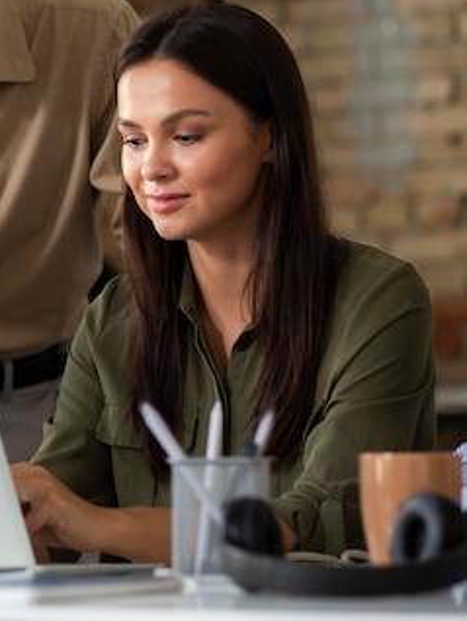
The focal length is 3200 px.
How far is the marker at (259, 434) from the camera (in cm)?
287.4
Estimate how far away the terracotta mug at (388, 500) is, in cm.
285.4
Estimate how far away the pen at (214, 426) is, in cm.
290.9
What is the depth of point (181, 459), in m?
2.87
